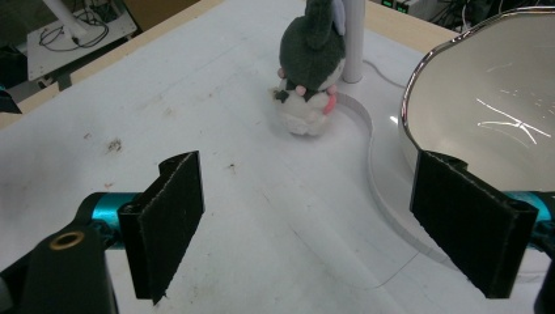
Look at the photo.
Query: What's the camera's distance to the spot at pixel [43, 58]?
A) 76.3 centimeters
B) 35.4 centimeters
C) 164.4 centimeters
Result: C) 164.4 centimeters
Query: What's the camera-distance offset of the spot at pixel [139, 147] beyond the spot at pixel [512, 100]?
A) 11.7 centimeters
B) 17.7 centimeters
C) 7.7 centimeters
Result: A) 11.7 centimeters
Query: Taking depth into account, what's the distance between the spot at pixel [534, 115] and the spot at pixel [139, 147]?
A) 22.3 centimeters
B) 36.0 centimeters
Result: B) 36.0 centimeters
